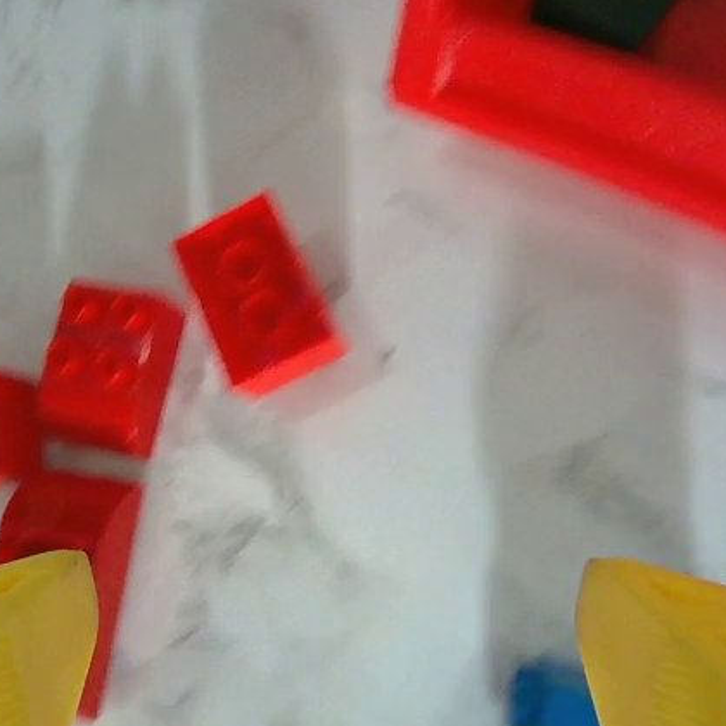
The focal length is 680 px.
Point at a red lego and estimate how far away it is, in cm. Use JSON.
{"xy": [270, 324], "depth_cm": 18.0}
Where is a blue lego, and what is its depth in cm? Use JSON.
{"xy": [550, 699], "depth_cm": 13.8}
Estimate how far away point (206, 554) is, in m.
0.19
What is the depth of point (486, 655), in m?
0.17
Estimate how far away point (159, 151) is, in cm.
22.8
